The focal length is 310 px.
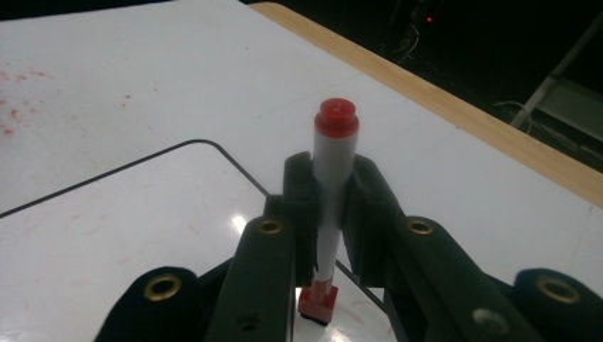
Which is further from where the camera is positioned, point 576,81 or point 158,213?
point 576,81

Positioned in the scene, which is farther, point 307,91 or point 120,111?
point 307,91

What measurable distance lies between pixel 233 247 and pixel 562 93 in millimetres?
1575

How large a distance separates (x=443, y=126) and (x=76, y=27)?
0.40 meters

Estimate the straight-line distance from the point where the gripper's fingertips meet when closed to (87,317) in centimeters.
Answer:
12.5

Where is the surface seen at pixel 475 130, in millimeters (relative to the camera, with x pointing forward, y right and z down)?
(333, 189, -44)

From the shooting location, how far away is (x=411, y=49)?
1702mm

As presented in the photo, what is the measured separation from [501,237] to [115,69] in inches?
13.90

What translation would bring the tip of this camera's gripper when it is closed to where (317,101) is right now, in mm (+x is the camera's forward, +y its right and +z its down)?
(188, 8, -73)

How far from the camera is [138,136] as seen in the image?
232mm

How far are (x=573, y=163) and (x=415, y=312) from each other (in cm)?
36.7

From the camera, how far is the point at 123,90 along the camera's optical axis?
0.27 m

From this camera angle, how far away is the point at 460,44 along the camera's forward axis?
158.9 cm

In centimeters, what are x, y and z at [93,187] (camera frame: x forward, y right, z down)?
(19.0, -12.8, 1.0)

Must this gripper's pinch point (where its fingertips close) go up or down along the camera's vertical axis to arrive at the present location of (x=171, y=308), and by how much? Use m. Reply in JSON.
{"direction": "down", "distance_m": 0.017}

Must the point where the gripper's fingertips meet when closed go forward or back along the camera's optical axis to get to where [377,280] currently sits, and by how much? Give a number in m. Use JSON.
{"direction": "back", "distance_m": 0.031}

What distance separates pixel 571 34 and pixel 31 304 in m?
1.66

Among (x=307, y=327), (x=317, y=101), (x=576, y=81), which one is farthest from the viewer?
(x=576, y=81)

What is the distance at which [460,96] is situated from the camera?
165.3 cm

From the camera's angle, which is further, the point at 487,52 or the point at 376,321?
the point at 487,52

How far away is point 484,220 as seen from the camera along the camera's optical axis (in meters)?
0.22

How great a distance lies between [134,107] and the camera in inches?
10.02

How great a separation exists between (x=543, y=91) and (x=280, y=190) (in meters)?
1.52

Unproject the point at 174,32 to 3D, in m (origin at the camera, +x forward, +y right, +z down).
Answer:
(0.360, -0.148, -0.162)

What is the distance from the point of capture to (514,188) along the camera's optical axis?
25.1cm

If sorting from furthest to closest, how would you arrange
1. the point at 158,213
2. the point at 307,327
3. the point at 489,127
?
the point at 489,127
the point at 158,213
the point at 307,327

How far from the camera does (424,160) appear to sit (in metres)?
0.26
